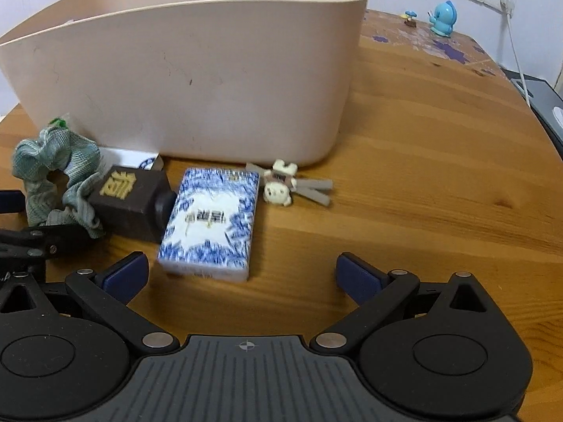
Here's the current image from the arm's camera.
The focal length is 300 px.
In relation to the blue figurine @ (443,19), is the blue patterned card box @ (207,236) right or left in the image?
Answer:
left
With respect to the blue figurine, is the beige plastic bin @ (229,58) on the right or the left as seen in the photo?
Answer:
left
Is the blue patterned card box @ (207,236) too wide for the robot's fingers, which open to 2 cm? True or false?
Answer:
true
